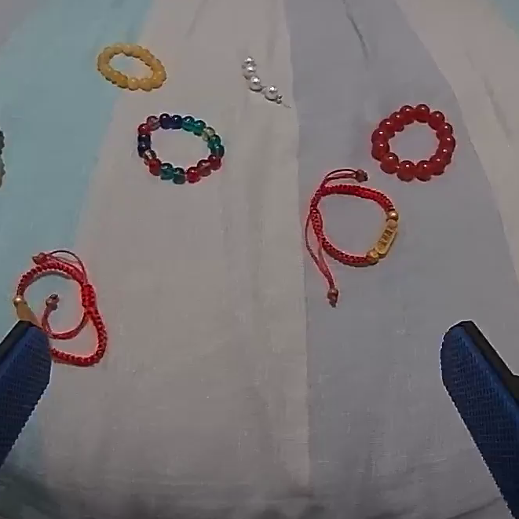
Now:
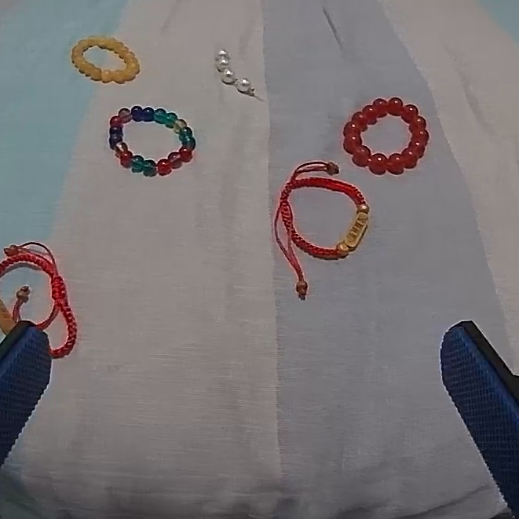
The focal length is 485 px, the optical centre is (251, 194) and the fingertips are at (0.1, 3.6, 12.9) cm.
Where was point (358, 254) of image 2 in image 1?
[387, 261]
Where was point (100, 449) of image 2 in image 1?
[125, 455]
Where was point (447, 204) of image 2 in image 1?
[473, 210]
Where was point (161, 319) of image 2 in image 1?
[190, 326]
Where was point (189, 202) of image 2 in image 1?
[217, 209]
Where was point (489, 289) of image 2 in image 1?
[515, 295]
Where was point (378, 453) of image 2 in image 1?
[404, 459]
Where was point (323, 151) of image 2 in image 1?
[351, 158]
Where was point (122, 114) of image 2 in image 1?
[150, 121]
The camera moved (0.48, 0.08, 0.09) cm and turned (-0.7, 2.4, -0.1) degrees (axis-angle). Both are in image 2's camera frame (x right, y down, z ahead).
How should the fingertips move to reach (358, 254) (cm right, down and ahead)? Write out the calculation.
Same point in image 1: (387, 261)
Lens distortion: small
Without the rotation = (387, 261) rotated by (0.7, -2.4, 0.1) degrees = (365, 255)
Shift in x = 365 - 358 = 7 px, too small to triangulate
Estimated depth ~ 29.3 cm
Right of the camera ~ 6.6 cm
Down from the camera ~ 3.7 cm
Offset = (right, down, depth) - fingertips = (6.6, 3.7, 29.3) - (0.1, 3.6, 12.9) = (6.5, 0.1, 16.4) cm
Would the fingertips close on that exact spot? no
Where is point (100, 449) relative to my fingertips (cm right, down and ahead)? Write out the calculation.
Same point in image 1: (125, 455)
Lens distortion: too large to triangulate
Estimated depth ~ 21.3 cm
Right of the camera ~ -7.7 cm
Down from the camera ~ 13.0 cm
Offset = (right, down, depth) - fingertips = (-7.7, 13.0, 21.3) - (0.1, 3.6, 12.9) = (-7.8, 9.4, 8.4) cm
Would the fingertips close on that exact spot? no
